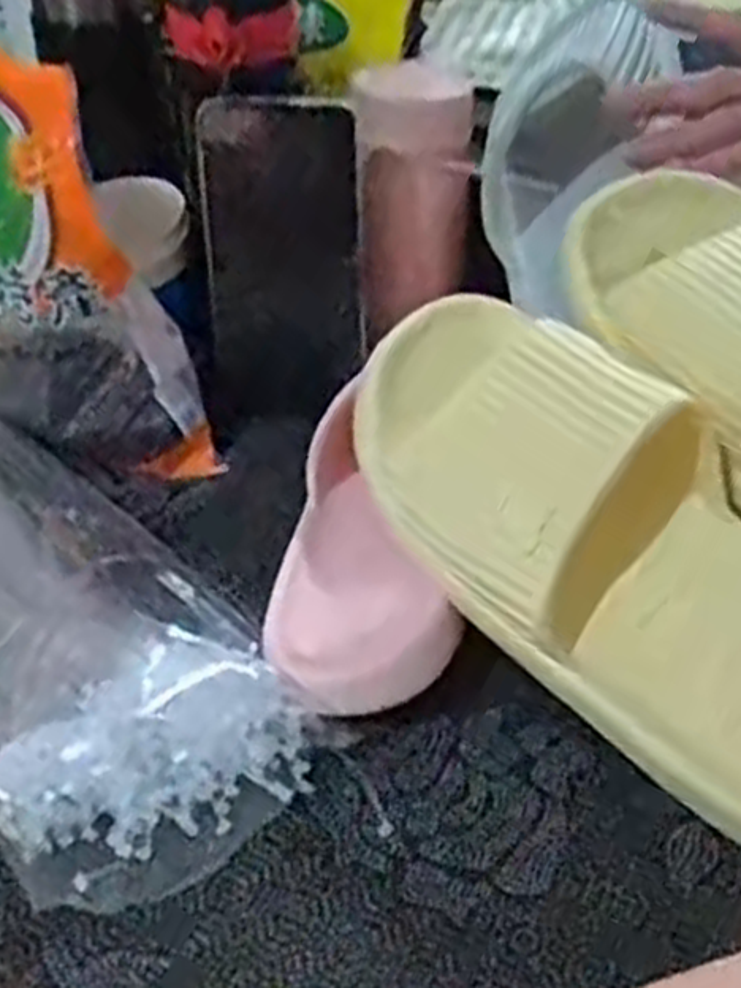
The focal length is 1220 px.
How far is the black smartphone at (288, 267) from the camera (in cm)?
62.8
